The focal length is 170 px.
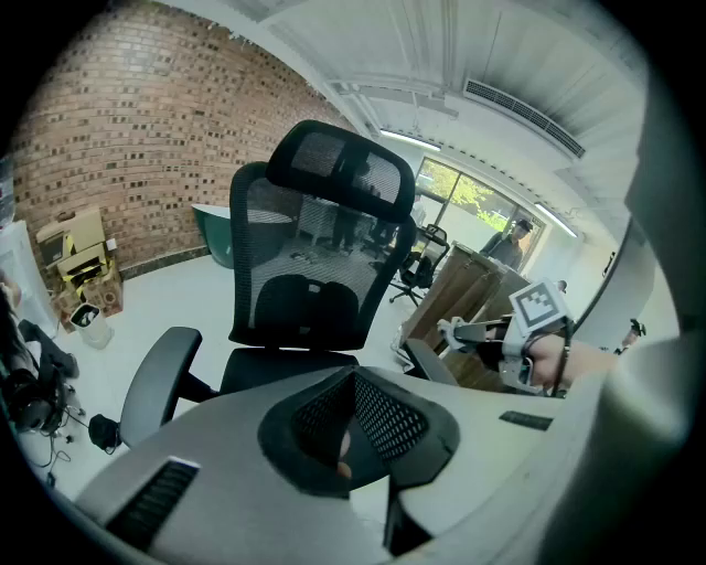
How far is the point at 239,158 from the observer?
1437mm

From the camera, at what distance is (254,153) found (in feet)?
5.088

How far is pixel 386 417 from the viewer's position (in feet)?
0.224

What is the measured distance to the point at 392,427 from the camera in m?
0.064

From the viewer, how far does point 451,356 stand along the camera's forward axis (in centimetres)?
98.1

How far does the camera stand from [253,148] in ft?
4.919

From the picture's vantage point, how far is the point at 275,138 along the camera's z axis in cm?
164.9
